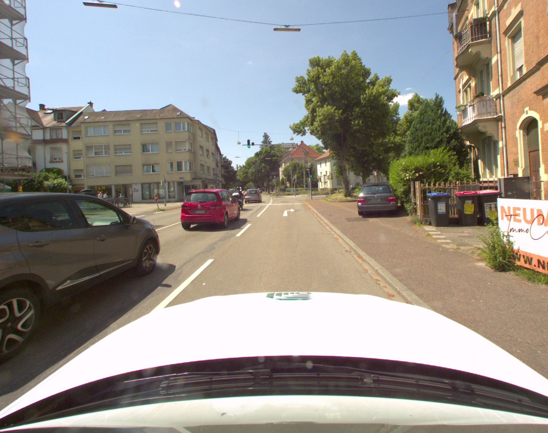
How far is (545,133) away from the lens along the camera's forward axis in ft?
25.6

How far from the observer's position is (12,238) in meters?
2.92

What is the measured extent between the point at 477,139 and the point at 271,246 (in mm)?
12799

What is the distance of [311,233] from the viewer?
9.23m

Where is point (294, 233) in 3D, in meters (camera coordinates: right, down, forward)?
(0.70, 0.53, 9.41)

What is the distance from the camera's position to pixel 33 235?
10.2 ft

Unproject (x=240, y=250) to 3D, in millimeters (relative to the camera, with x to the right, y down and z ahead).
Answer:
(-849, 831, 7321)

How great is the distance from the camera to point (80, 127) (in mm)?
40066

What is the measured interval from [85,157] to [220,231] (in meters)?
40.3

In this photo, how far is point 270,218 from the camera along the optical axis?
1452 centimetres

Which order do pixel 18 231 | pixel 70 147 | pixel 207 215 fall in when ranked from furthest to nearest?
pixel 70 147 > pixel 207 215 > pixel 18 231

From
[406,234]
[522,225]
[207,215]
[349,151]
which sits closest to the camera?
[522,225]

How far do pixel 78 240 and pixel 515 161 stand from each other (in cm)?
1352

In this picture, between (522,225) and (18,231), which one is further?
(522,225)

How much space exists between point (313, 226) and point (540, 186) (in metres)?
7.57

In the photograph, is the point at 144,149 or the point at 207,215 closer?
the point at 207,215

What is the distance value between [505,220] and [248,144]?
85.6 feet

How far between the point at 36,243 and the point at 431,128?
54.3 ft

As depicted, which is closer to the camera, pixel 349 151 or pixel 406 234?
pixel 406 234

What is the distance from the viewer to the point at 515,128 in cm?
978

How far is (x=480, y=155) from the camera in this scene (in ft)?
44.3

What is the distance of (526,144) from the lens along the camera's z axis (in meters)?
9.42

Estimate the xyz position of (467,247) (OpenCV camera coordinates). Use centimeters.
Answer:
(405, 63, 572)
